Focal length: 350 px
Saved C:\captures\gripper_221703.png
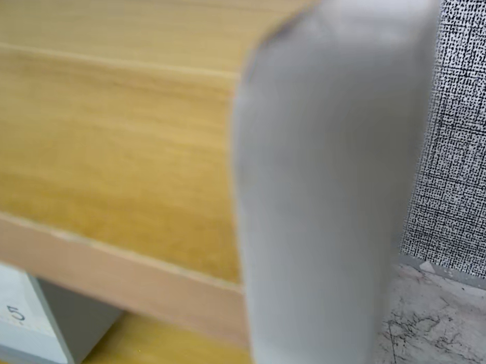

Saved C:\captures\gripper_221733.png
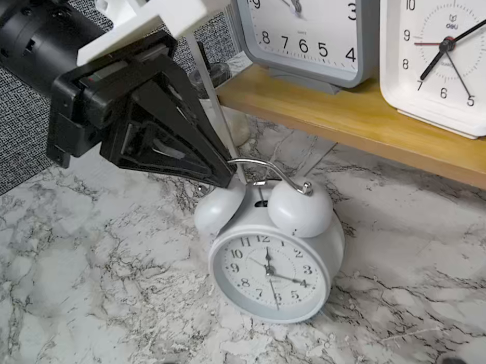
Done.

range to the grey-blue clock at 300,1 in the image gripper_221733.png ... 274 millimetres.
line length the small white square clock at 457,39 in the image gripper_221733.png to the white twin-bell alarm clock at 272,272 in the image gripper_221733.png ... 205 millimetres.
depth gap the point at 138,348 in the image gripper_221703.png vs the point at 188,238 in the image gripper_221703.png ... 175 millimetres.
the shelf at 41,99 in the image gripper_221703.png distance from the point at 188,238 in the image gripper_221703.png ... 62 millimetres.
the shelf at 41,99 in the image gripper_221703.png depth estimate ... 102 millimetres.
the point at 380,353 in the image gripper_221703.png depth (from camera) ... 362 millimetres.
